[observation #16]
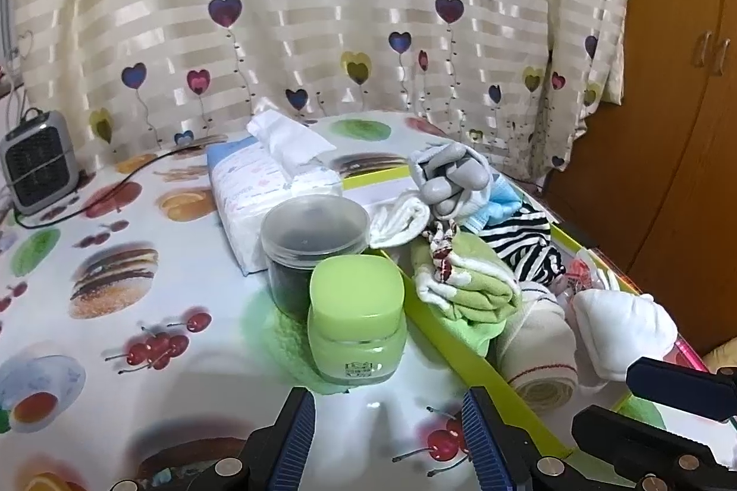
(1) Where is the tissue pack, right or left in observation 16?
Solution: Left
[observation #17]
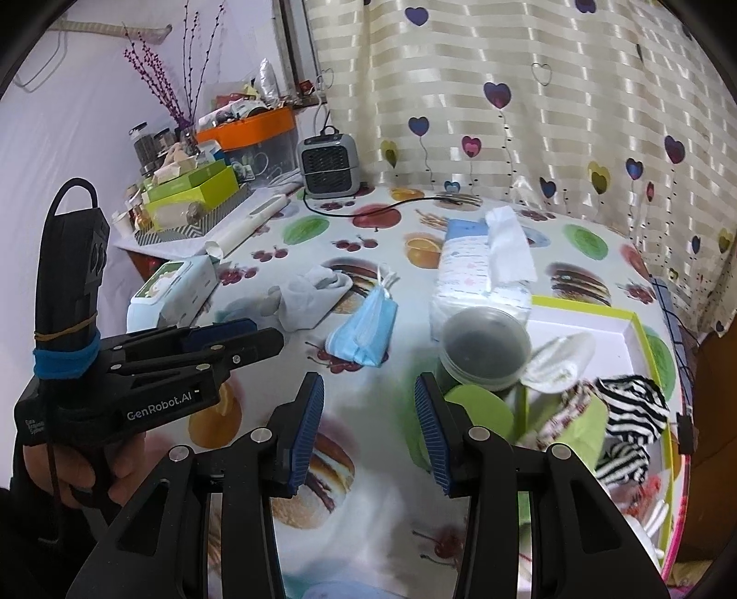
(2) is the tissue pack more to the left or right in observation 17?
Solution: Right
